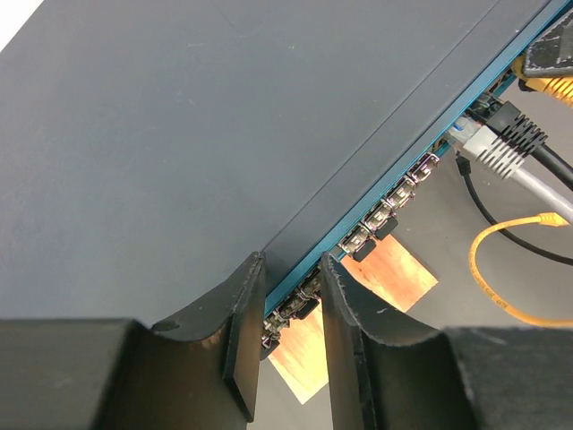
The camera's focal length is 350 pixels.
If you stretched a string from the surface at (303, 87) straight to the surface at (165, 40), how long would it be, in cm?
9.8 centimetres

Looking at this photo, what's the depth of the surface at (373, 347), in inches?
1.8 inches

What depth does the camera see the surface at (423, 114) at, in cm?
14.4 centimetres

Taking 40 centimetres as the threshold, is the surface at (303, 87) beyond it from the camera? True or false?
false

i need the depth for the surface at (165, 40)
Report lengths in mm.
204 millimetres

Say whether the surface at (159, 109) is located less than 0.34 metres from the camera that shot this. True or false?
true

